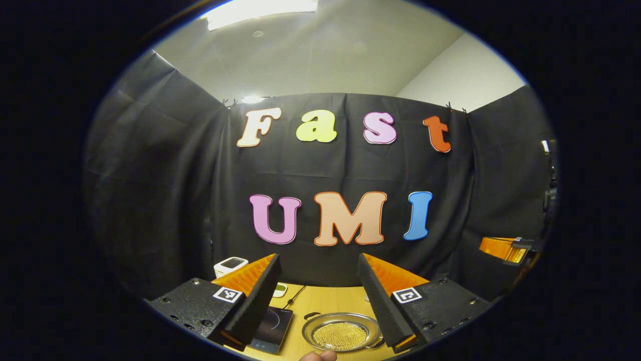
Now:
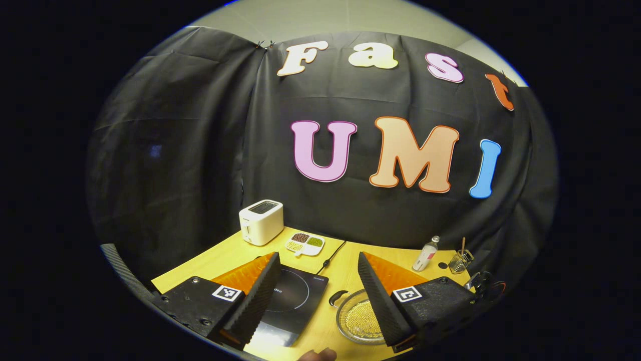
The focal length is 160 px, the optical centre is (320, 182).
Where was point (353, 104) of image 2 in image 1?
[298, 181]
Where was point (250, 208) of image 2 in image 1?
[222, 263]
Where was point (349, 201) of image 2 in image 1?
[301, 258]
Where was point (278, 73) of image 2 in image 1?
[238, 143]
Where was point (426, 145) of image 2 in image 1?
[358, 210]
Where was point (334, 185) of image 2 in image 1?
[288, 246]
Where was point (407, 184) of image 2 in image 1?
[346, 242]
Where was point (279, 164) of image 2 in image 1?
[242, 229]
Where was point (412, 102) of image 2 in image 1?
[345, 174]
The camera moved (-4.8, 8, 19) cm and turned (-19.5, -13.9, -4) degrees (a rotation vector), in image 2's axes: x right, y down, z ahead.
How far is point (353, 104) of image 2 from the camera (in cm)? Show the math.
Match in image 1: (298, 181)
Lens distortion: too large to triangulate
Estimated depth ≈ 58.2 cm
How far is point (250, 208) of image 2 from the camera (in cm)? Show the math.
Match in image 1: (222, 263)
Lens distortion: too large to triangulate
Estimated depth ≈ 66.0 cm
